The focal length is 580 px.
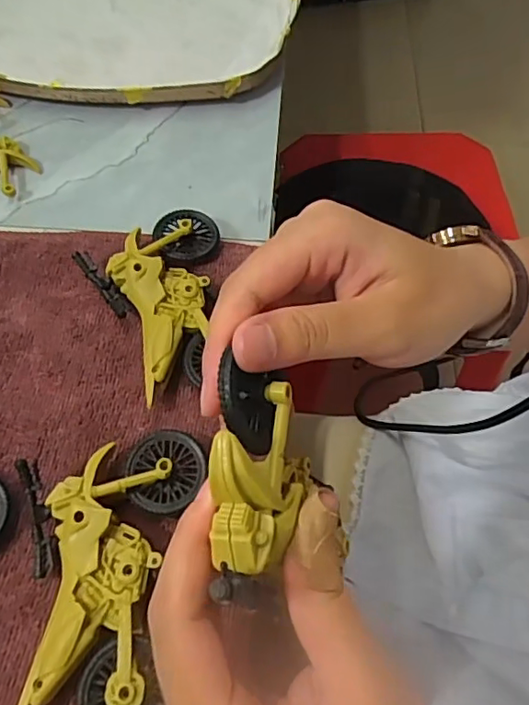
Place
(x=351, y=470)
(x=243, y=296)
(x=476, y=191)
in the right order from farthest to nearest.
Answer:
(x=476, y=191) > (x=351, y=470) > (x=243, y=296)

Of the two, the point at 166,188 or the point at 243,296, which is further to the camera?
the point at 166,188

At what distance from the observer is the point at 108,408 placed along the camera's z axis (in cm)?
29.4

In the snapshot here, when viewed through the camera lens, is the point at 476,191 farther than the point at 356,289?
Yes

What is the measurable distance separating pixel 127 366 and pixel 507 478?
24.5cm

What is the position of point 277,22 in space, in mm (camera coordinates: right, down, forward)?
(10, -268, 442)

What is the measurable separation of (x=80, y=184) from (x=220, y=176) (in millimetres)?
93

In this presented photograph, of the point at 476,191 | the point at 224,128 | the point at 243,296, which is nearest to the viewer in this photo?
the point at 243,296

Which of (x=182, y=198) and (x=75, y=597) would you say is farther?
(x=182, y=198)

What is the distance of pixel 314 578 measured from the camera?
0.585 ft

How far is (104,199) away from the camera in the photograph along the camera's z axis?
36.6 cm

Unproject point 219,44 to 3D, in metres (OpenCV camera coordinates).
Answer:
(-0.036, -0.244, 0.432)

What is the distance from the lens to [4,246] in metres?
0.332

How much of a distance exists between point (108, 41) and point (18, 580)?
0.378 m

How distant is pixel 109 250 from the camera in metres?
0.337

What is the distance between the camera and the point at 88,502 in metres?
0.252

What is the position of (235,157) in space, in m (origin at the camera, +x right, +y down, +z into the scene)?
(-0.020, -0.134, 0.384)

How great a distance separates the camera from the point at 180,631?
16.3cm

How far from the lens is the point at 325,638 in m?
0.178

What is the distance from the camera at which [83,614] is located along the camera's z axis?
0.235 m

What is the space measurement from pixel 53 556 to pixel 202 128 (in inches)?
11.28

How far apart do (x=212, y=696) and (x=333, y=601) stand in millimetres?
42

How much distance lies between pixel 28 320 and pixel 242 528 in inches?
8.08
